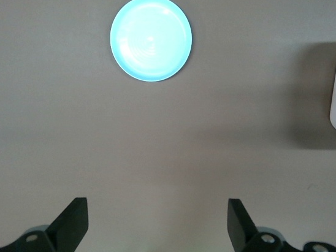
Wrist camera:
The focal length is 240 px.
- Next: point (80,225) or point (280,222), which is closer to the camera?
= point (80,225)
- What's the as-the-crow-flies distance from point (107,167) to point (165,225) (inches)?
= 9
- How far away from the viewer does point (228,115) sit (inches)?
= 23
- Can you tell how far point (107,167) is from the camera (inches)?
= 25
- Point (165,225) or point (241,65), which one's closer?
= point (241,65)
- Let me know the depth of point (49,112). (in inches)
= 24
